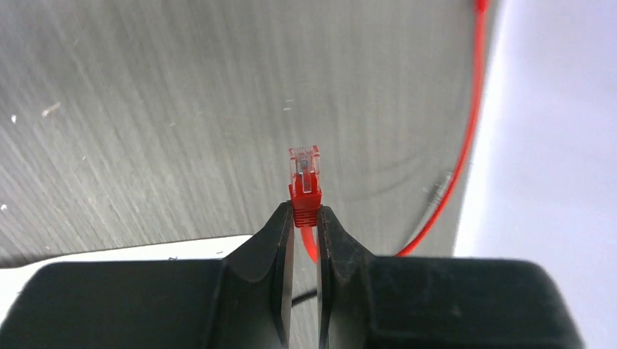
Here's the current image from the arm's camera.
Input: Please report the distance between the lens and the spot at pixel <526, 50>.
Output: Approximately 11.9 inches.
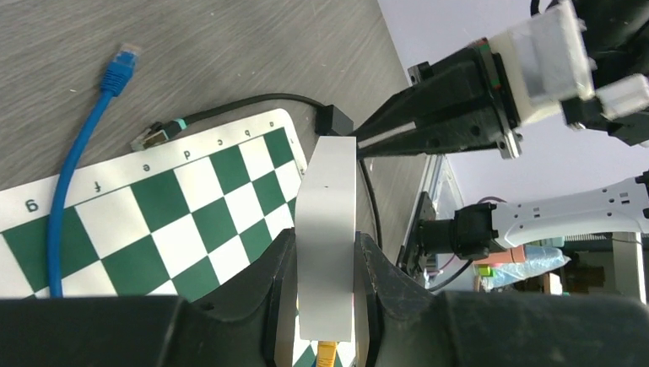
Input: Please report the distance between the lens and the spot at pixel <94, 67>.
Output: Approximately 9.7 inches.
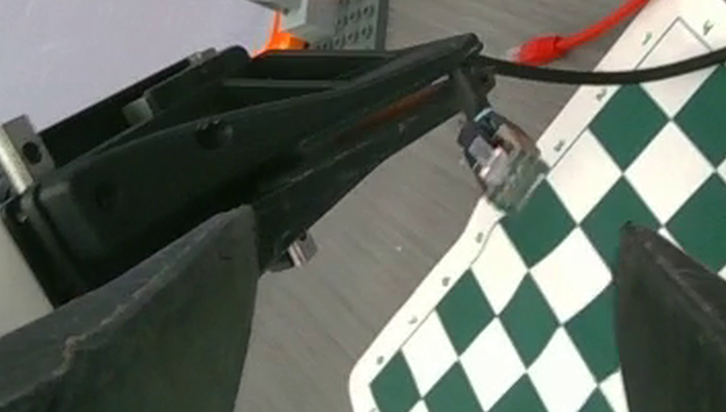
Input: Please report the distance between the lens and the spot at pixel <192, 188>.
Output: Approximately 9.5 inches.
